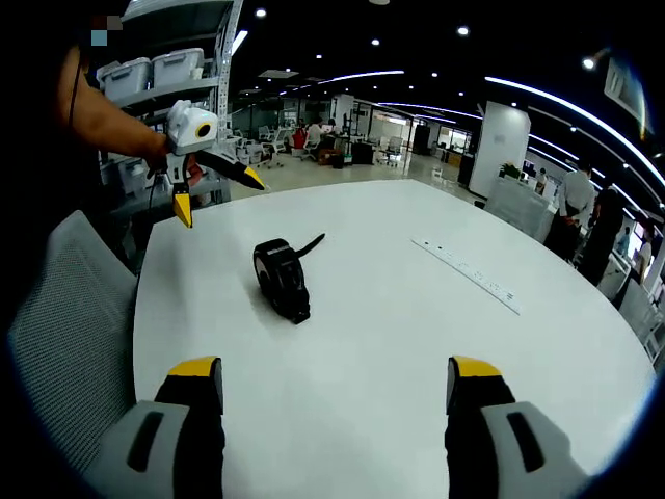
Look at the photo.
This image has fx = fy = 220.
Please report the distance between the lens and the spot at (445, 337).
The spot at (445, 337) sits about 10.4 in away.

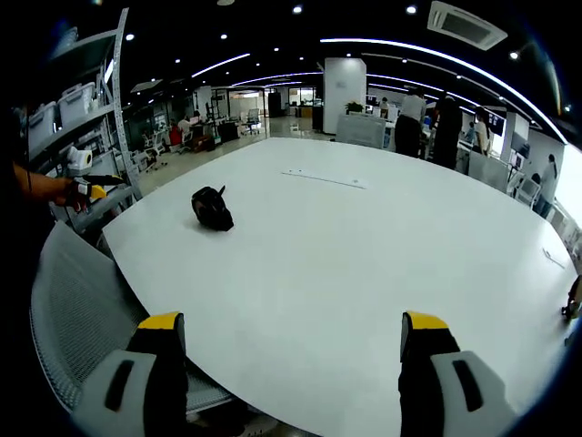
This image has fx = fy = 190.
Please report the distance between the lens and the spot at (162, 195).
The spot at (162, 195) sits about 23.2 in away.

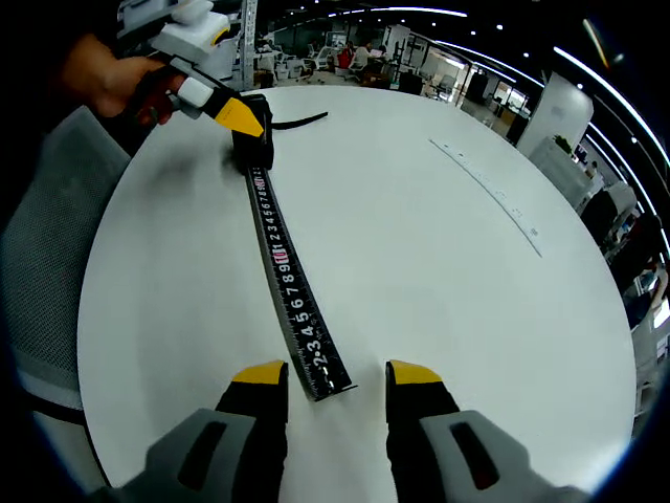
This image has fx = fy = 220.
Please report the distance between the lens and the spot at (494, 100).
The spot at (494, 100) sits about 131.2 in away.

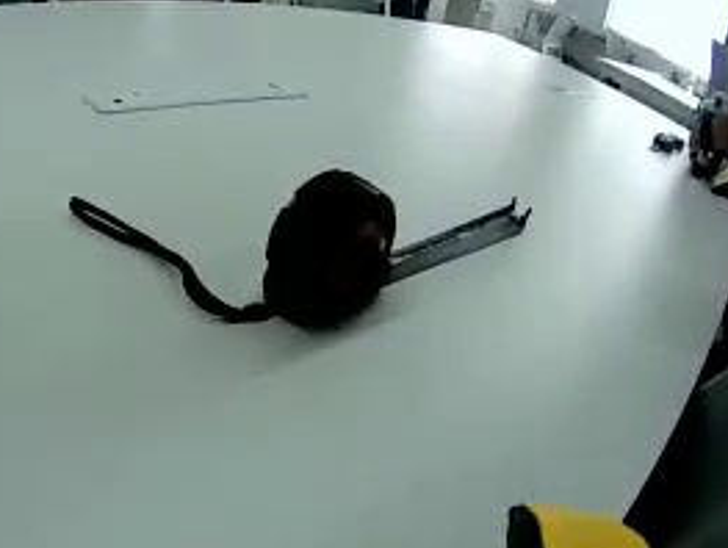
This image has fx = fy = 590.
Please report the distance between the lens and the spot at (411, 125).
The spot at (411, 125) sits about 28.5 in away.

